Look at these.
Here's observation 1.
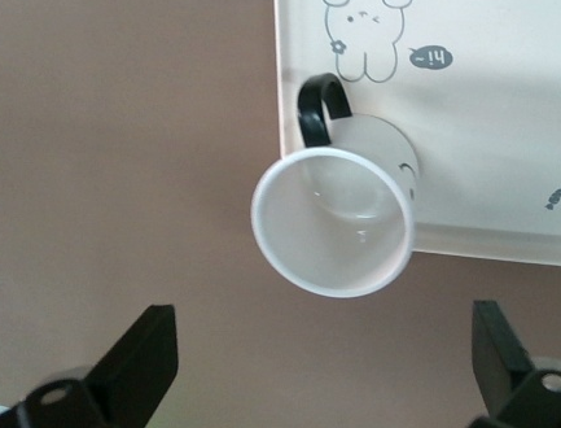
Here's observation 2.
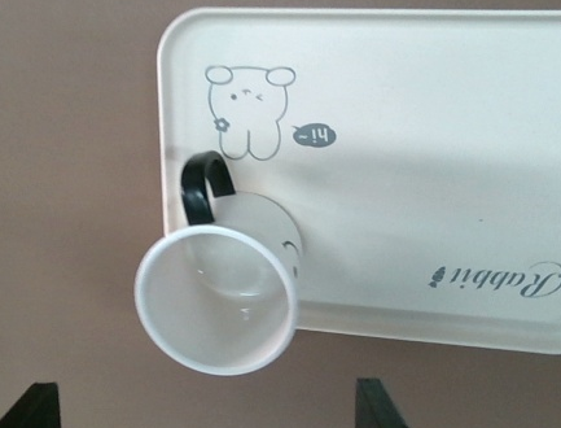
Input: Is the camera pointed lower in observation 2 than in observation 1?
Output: No
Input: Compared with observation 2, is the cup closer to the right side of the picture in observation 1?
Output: Yes
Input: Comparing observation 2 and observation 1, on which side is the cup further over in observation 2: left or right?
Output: Left
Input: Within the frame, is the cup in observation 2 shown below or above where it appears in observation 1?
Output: Below
